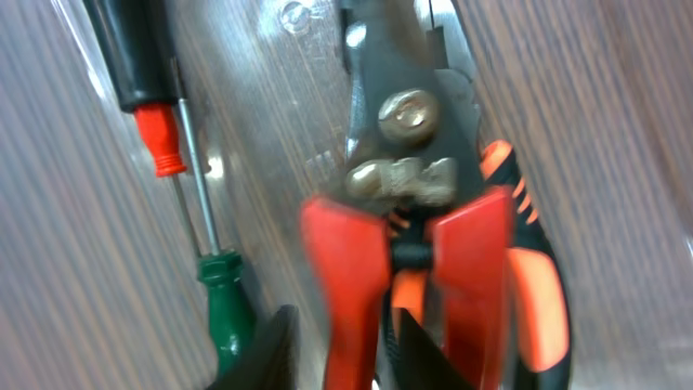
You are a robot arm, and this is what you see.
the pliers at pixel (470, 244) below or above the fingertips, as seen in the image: above
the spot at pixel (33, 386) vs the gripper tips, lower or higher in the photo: lower
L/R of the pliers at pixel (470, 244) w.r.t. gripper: right
